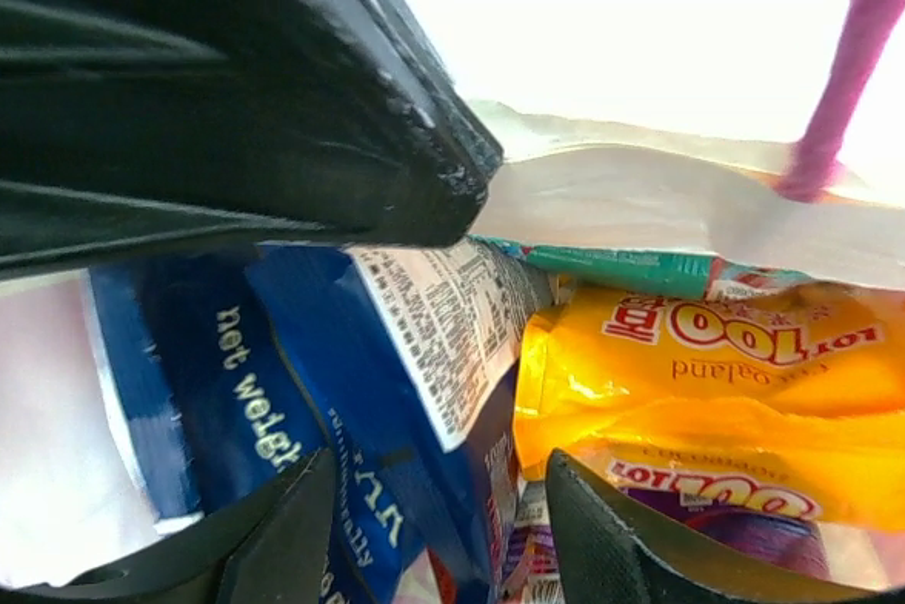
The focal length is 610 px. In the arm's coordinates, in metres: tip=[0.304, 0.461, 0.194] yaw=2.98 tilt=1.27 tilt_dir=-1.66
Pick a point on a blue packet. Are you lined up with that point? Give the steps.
Blue packet: pixel (420, 327)
Spot straight below the gripper: (444, 461)
Error right in the image ≈ -0.002 m
Error up in the image ≈ 0.029 m
Image right, in the arm's axes = (cos(yaw), sin(yaw)) = (cos(2.98), sin(2.98)) = (-0.987, 0.161)
Image up, in the arm's axes = (-sin(yaw), cos(yaw)) = (-0.161, -0.987)
Move = error right * image right + error up * image up = -0.002 * (-0.987, 0.161) + 0.029 * (-0.161, -0.987) = (-0.003, -0.029) m
Goal = tip + move = (0.304, 0.461) + (-0.003, -0.029) = (0.301, 0.432) m
Distance to move = sqrt((-0.003)^2 + (-0.029)^2) = 0.029 m
Lined up (within 0.02 m)? 0.029 >= 0.02, so no
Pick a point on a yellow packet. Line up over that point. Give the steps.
Yellow packet: pixel (776, 404)
Spot straight below the gripper: (444, 461)
Error right in the image ≈ 0.090 m
Error up in the image ≈ 0.019 m
Image right, in the arm's axes = (cos(yaw), sin(yaw)) = (cos(2.98), sin(2.98)) = (-0.987, 0.161)
Image up, in the arm's axes = (-sin(yaw), cos(yaw)) = (-0.161, -0.987)
Move = error right * image right + error up * image up = 0.090 * (-0.987, 0.161) + 0.019 * (-0.161, -0.987) = (-0.092, -0.004) m
Goal = tip + move = (0.304, 0.461) + (-0.092, -0.004) = (0.212, 0.457) m
Distance to move = sqrt((-0.092)^2 + (-0.004)^2) = 0.092 m
Already lined up (within 0.02 m)? 0.092 >= 0.02, so no
